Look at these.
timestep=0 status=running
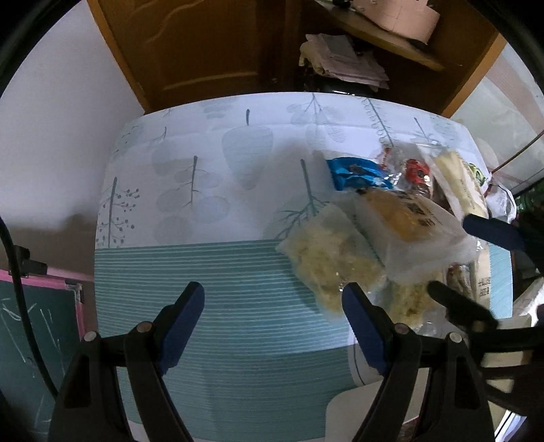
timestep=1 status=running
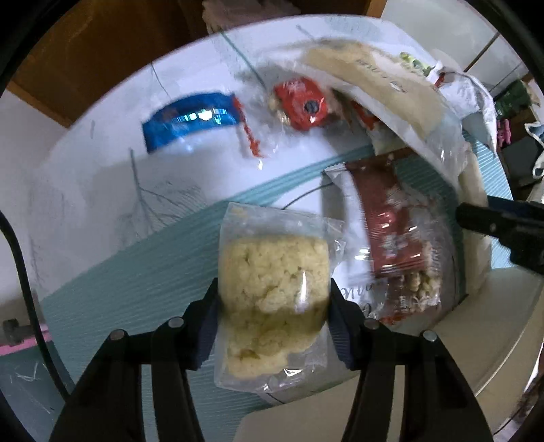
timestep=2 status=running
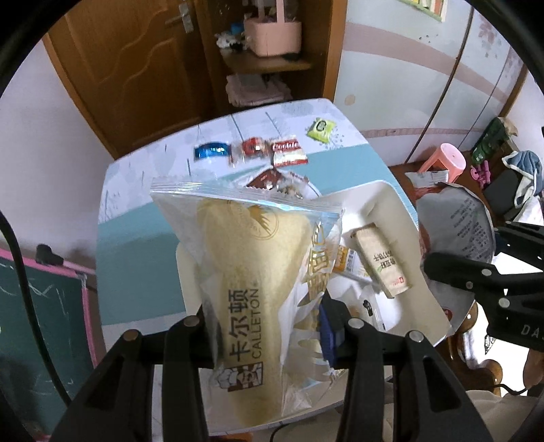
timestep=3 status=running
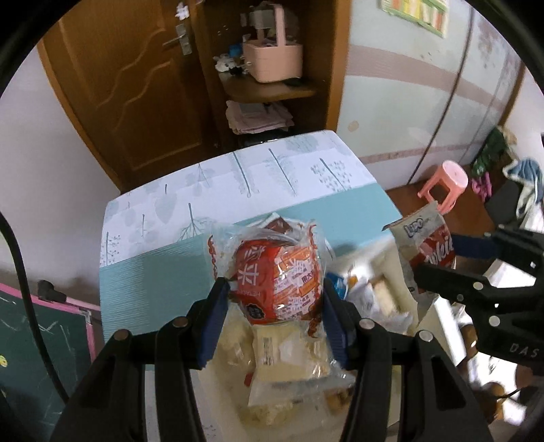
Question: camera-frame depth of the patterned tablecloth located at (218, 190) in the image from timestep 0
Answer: 20.7 cm.

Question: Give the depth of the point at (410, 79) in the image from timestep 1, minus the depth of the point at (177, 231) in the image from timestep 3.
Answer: -29.2 cm.

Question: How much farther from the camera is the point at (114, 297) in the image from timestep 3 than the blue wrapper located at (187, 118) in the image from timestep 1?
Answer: 19.9 cm.

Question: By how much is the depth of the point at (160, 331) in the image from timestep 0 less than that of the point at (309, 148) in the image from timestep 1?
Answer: 7.3 cm.

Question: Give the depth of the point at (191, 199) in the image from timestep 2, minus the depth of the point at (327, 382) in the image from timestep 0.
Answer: -7.7 cm.

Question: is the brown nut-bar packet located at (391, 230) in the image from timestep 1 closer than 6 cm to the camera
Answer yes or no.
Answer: No.

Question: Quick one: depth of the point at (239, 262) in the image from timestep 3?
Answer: 10.6 cm.

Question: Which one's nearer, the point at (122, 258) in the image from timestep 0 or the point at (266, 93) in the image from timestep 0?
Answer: The point at (122, 258) in the image from timestep 0.

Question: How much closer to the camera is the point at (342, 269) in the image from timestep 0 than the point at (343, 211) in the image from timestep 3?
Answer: 23.9 cm.

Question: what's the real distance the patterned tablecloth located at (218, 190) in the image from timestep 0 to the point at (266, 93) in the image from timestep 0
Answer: 16.1 cm.

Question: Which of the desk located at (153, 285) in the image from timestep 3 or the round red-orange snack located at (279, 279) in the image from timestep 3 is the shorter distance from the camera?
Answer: The round red-orange snack.

